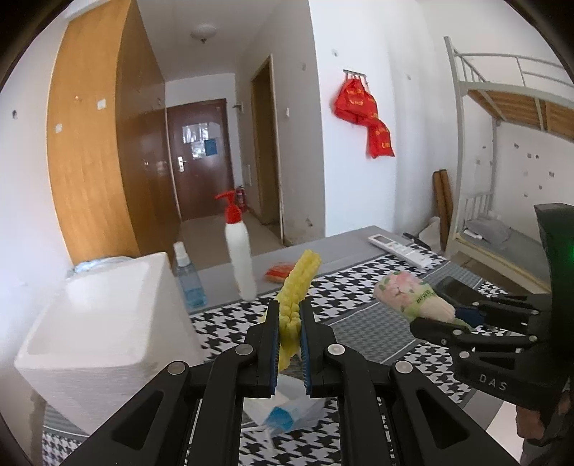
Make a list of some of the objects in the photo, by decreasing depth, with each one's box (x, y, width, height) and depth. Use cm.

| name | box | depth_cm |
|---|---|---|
| red fire extinguisher | [236, 186, 12, 27] | 365.5 |
| red bag | [334, 78, 60, 80] | 112.3 |
| white remote control | [368, 234, 64, 34] | 47.1 |
| red plastic packet | [264, 263, 31, 20] | 45.0 |
| white pump bottle | [216, 190, 41, 111] | 35.4 |
| blue white plastic packet | [243, 374, 83, 63] | 14.2 |

